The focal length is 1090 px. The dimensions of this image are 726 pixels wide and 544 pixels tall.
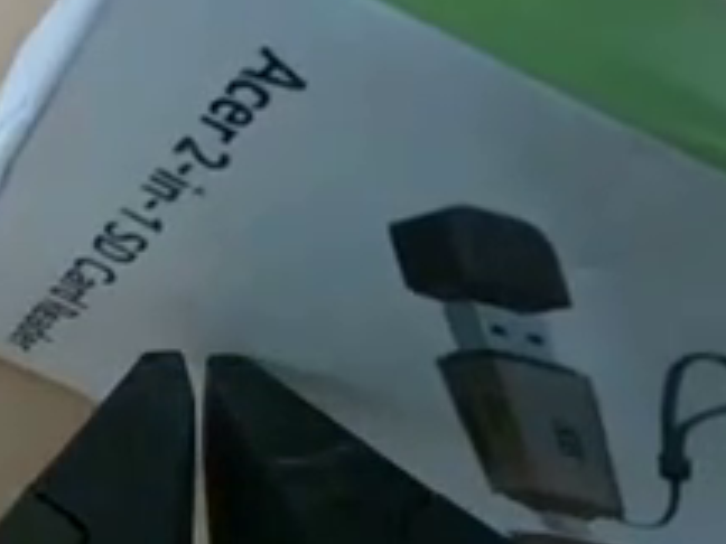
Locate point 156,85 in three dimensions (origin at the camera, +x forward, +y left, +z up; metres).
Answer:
(0.078, 0.015, 0.014)

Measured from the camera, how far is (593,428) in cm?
10.2

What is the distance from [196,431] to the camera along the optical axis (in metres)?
0.093

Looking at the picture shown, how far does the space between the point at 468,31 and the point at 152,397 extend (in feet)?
0.135

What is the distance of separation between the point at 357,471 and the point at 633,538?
0.046 meters

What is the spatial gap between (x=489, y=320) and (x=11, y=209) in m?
0.043

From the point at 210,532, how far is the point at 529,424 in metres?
0.030

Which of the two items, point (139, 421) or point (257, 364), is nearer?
point (139, 421)

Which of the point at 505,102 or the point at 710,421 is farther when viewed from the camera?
the point at 710,421

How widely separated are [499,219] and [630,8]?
1.7cm

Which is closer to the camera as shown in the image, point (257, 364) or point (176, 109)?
point (176, 109)

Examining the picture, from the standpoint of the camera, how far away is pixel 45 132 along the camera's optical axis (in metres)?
0.086

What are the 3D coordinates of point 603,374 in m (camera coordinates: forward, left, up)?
(0.096, -0.019, -0.008)

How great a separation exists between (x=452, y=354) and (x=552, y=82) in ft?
0.106

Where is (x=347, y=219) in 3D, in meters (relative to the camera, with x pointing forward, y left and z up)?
(0.086, 0.001, 0.004)

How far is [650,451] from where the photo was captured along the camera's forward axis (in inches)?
4.07

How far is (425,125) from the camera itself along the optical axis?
0.076m

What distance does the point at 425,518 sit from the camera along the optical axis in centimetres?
7.4

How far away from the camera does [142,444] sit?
0.266ft

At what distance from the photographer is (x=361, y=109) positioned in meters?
0.076

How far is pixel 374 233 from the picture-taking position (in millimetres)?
87
